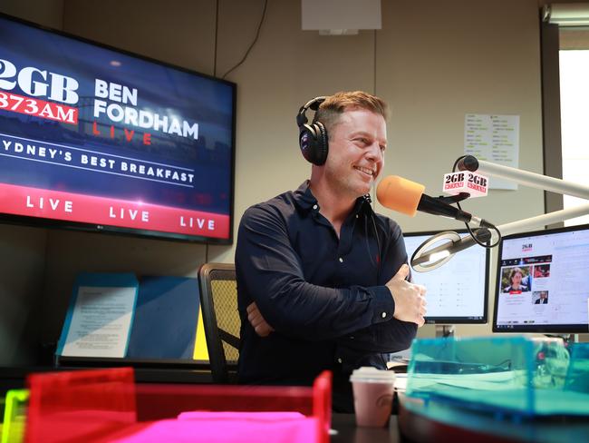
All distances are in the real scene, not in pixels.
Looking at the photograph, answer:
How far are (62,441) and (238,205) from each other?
224cm

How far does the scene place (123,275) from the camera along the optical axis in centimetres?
269

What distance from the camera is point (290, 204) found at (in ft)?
5.96

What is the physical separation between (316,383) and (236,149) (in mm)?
2312

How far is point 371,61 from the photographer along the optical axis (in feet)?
9.67

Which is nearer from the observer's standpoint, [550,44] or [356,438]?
[356,438]

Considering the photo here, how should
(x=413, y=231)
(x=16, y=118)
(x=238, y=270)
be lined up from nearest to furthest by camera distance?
(x=238, y=270) → (x=16, y=118) → (x=413, y=231)

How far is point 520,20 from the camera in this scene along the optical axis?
2.94 metres

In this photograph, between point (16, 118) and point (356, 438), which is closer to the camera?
point (356, 438)

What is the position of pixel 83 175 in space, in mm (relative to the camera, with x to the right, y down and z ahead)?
(-804, -175, 2432)

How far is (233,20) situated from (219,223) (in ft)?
3.17

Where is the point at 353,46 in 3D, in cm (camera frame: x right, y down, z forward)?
(27, -81, 295)

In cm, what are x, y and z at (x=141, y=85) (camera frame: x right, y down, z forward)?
(-63, -56, 263)

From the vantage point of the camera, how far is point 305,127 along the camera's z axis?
1818 millimetres

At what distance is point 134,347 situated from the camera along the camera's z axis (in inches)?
101

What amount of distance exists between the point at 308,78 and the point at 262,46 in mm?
263

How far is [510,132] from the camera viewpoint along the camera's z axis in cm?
287

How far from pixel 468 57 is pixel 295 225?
5.33 ft

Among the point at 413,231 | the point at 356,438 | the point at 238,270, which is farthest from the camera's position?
the point at 413,231

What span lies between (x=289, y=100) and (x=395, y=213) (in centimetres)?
71

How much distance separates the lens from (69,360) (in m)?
2.42

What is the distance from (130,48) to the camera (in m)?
2.91

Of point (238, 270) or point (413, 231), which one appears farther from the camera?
point (413, 231)
